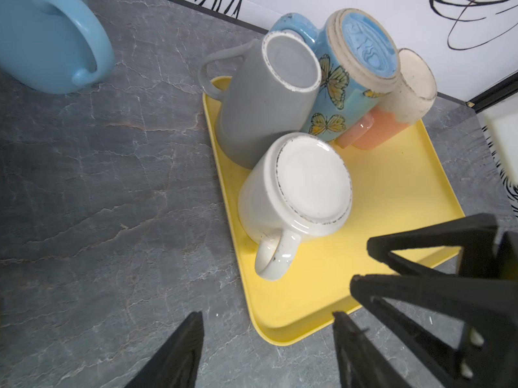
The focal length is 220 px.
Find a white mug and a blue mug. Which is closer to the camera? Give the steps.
White mug: pixel (295, 197), depth: about 15.8 cm
Blue mug: pixel (353, 47), depth: about 18.0 cm
Depths: 15.8 < 18.0
Closer to the camera: white mug
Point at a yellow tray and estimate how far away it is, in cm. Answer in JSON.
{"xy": [403, 194], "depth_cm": 32.8}
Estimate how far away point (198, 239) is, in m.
0.204
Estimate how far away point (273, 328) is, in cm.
20.3
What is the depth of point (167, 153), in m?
0.215
